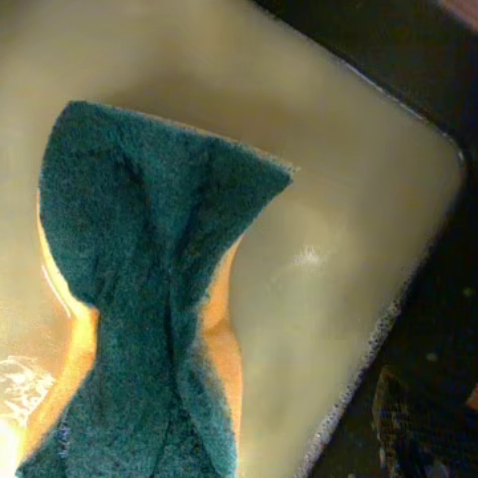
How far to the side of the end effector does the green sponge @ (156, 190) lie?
Left: 0.5 cm
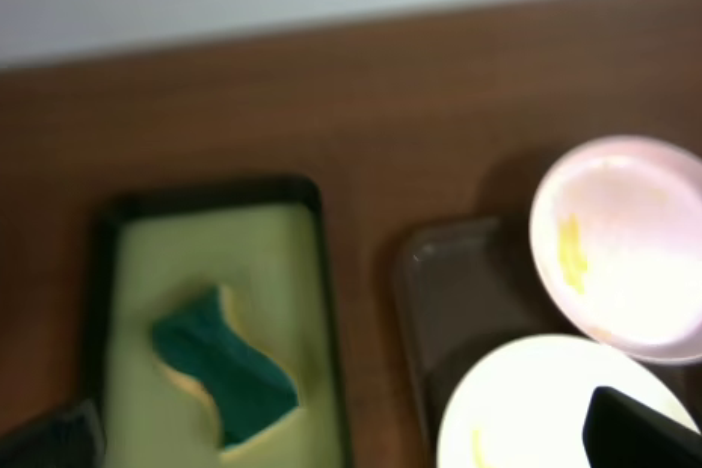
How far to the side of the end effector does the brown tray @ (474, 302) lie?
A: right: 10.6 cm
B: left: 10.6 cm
A
